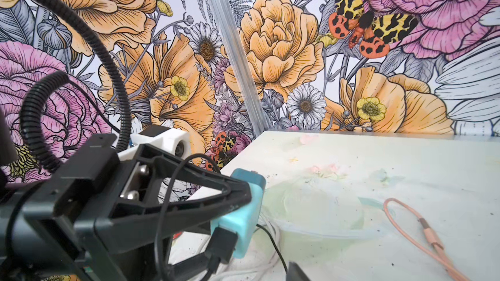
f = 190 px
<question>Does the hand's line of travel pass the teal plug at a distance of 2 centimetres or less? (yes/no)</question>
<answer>Yes.</answer>
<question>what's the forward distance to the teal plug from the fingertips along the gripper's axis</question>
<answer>The gripper's remaining advance to be level with the teal plug is 2.7 centimetres.</answer>
